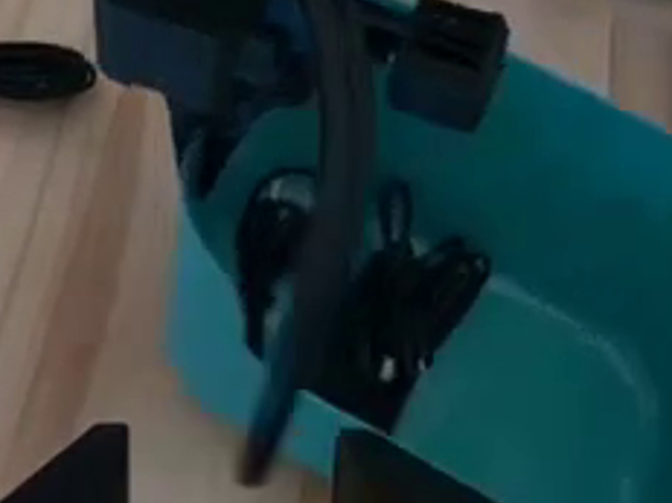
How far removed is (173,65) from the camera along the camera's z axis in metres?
0.270

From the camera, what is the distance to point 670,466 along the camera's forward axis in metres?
0.480

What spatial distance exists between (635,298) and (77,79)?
30.8 centimetres

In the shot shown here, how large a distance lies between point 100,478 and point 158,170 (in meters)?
0.431

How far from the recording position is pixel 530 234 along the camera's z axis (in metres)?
0.491

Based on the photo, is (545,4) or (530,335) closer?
(530,335)

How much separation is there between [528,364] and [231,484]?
165mm

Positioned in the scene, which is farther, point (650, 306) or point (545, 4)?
point (545, 4)

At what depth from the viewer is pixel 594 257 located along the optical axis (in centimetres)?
49.0

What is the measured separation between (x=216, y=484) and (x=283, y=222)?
0.415ft

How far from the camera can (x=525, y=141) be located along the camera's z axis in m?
0.451

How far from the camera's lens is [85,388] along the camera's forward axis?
0.438 metres

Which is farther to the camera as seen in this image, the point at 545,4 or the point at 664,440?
the point at 545,4

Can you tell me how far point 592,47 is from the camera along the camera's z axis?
0.630m

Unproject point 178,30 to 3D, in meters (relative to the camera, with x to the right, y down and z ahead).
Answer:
(-0.044, -0.061, 0.260)

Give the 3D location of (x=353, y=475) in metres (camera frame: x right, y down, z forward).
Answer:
(0.002, 0.023, 0.099)

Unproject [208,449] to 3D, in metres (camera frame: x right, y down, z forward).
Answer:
(-0.062, 0.095, 0.443)

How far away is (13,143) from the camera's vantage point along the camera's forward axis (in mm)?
487

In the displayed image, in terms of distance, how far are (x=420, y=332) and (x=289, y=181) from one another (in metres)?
0.095

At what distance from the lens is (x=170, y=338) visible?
1.482 ft

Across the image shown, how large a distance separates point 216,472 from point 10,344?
0.386 feet
